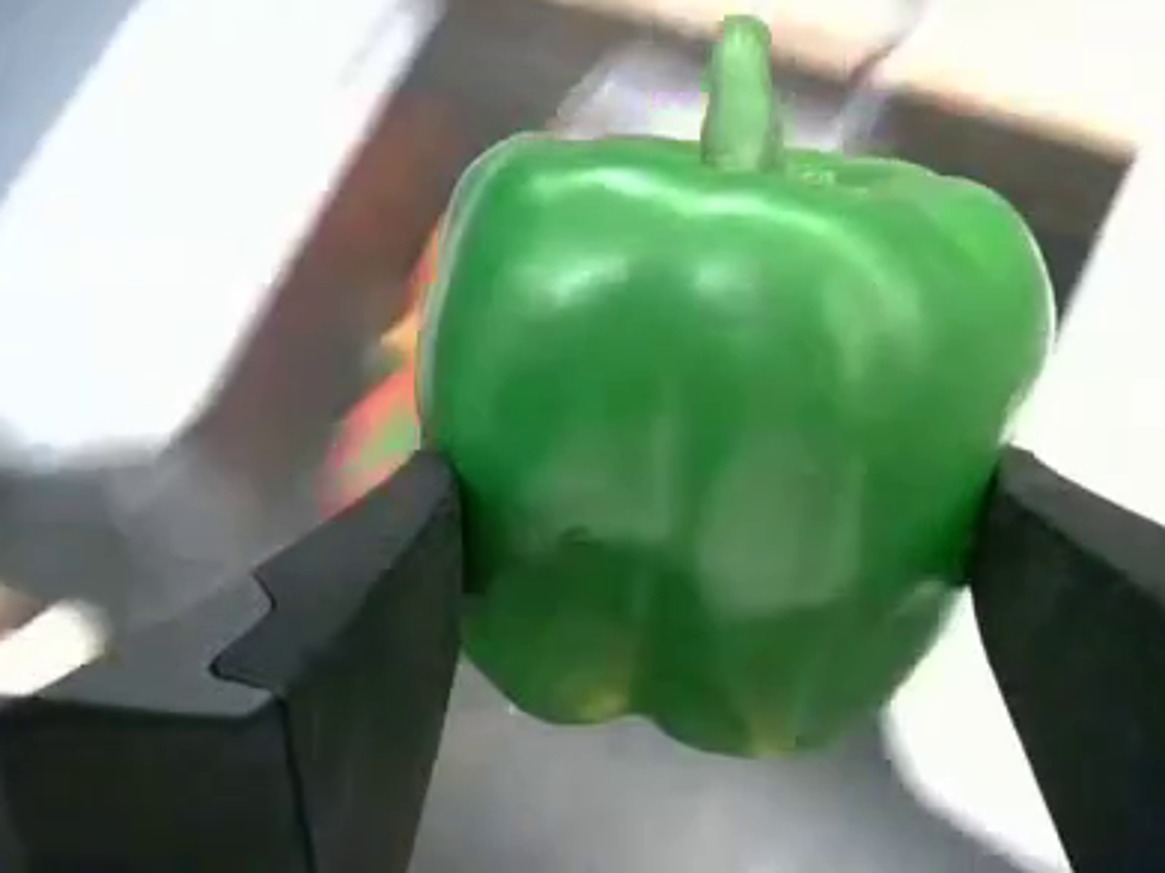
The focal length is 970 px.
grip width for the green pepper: 6cm.
